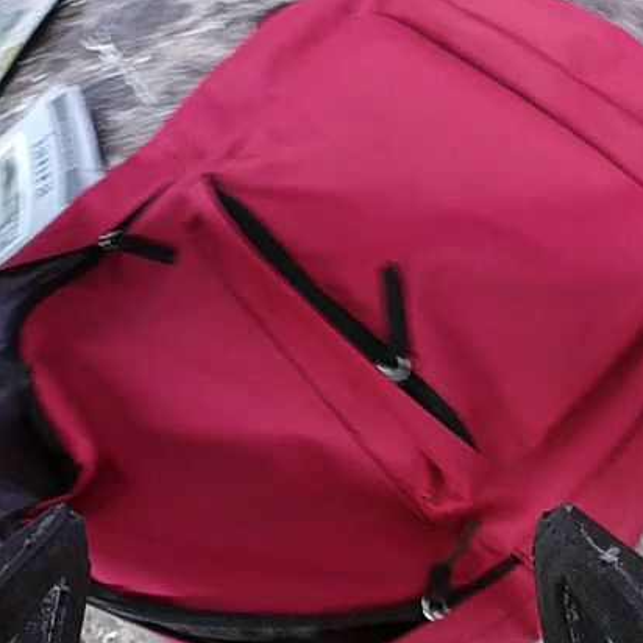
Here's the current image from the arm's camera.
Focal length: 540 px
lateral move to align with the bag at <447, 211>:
65 mm to the right.
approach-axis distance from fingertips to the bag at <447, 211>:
176 mm.
